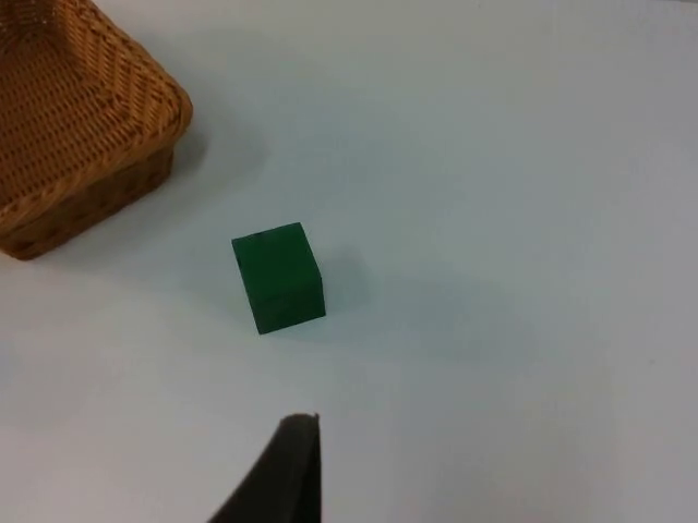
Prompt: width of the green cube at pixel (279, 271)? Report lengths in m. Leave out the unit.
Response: 0.047

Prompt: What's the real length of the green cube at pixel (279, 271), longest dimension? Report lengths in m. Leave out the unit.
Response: 0.066

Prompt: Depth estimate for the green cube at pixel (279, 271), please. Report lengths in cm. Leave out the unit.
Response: 42.4

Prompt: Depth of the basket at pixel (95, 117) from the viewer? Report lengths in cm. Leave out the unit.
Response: 56.6

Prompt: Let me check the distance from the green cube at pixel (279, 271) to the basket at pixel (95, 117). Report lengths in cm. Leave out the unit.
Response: 25.7

